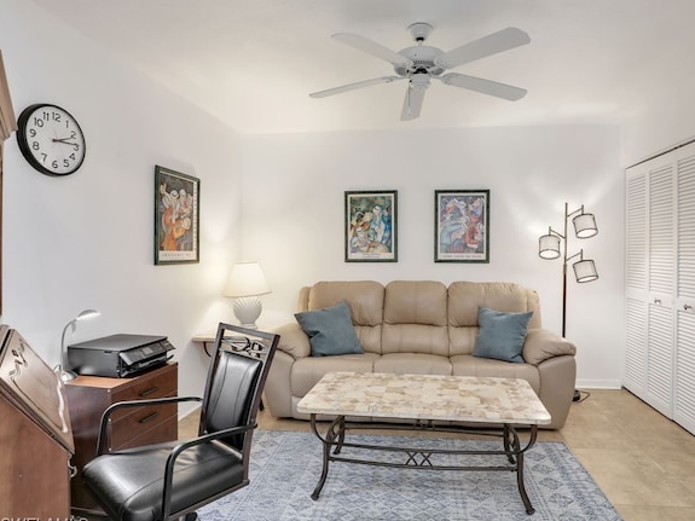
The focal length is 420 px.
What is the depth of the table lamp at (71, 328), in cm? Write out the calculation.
Endpoints: (90, 308), (61, 381)
True size ≈ 39.1 cm
Size in pixels = √((90 - 61)² + (381 - 308)²) = 79 px
Distance = focal length · true size / size in pixels = 420 · 39.1 / 79 = 207.9 cm
